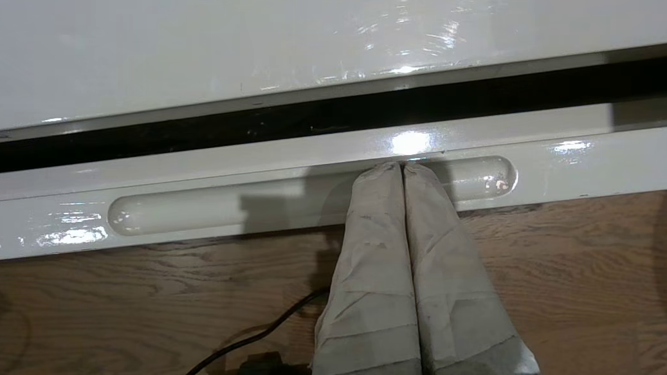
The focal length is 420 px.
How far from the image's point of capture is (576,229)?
0.656 m

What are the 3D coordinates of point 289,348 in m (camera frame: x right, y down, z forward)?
(-0.075, 0.279, 0.713)

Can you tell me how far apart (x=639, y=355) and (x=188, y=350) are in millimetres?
776

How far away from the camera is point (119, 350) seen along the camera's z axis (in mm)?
752

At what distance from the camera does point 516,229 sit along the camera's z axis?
66.7 cm

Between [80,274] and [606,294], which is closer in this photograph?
[606,294]

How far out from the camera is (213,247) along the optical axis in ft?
2.381

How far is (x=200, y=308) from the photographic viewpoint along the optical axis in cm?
73.3

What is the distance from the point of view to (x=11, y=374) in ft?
2.547

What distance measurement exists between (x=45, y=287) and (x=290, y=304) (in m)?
0.440

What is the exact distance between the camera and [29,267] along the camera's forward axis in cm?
76.6

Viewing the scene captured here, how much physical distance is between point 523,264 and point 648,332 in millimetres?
243

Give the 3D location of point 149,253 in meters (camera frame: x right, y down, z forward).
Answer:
(-0.317, 0.116, 0.740)

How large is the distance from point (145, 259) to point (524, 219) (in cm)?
65.2

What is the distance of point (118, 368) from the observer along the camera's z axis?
753 millimetres

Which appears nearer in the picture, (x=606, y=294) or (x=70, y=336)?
(x=606, y=294)

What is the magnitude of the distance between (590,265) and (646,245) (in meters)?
0.097

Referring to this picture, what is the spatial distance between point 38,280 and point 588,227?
956 millimetres

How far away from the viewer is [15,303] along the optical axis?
0.773 metres

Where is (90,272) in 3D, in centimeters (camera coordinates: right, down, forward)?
(-42.5, 15.0, 75.4)
